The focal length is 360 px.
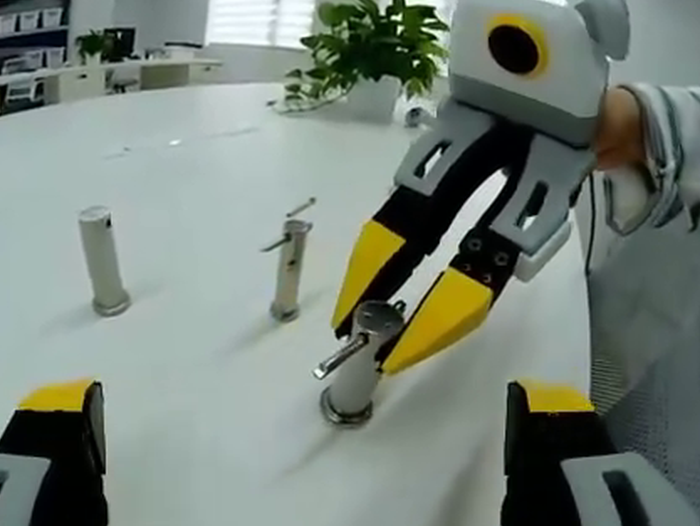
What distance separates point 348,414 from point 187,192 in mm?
283

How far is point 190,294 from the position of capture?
214 mm

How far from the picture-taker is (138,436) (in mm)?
126

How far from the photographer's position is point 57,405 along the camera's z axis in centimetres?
6.6

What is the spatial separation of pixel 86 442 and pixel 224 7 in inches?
172.47

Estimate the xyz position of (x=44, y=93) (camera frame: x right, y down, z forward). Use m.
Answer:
(-2.933, -1.621, 2.185)

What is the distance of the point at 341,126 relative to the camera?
0.744 m

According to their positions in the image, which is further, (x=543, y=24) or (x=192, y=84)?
(x=192, y=84)

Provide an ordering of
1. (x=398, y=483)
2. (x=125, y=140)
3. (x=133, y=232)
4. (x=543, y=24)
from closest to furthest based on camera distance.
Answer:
(x=543, y=24) < (x=398, y=483) < (x=133, y=232) < (x=125, y=140)

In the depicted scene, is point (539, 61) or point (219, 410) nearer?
point (539, 61)

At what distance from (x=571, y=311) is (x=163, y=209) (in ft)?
1.312

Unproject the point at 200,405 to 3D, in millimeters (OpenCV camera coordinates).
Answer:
(-70, 71, 151)

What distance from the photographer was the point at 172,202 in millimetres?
310

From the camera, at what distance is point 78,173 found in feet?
1.061

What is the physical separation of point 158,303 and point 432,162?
0.182 metres

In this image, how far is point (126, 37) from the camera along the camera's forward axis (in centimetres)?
245.1

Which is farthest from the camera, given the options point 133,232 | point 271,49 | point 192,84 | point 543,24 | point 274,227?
point 271,49

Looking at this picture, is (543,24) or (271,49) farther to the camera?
(271,49)

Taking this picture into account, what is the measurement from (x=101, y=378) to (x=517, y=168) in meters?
0.230

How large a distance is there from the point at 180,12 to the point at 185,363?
506.9 centimetres

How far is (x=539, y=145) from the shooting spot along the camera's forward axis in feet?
0.461

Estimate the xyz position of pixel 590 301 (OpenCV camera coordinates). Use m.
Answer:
(0.266, 0.048, 0.324)

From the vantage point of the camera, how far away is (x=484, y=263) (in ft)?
0.433
